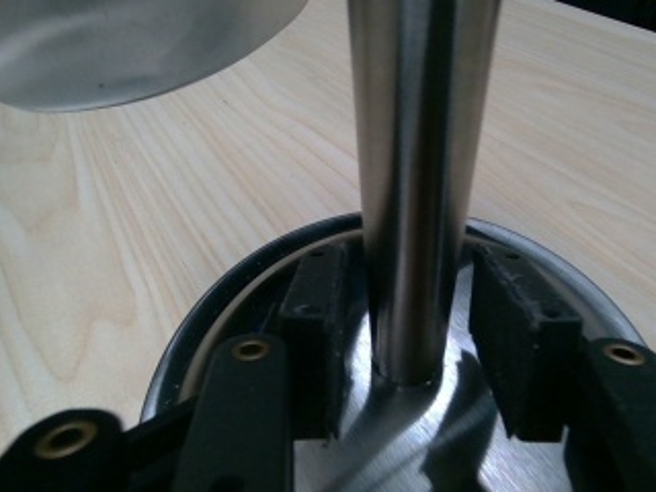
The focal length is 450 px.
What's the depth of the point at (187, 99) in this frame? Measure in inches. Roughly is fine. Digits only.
10
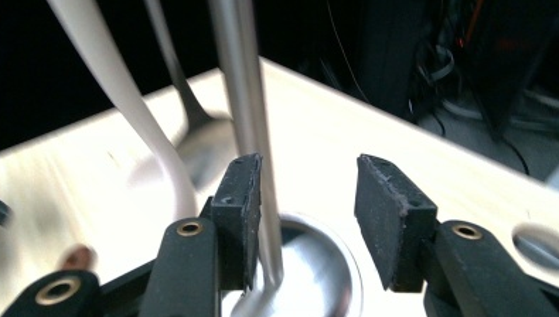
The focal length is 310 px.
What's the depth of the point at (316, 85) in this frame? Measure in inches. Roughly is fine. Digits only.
21
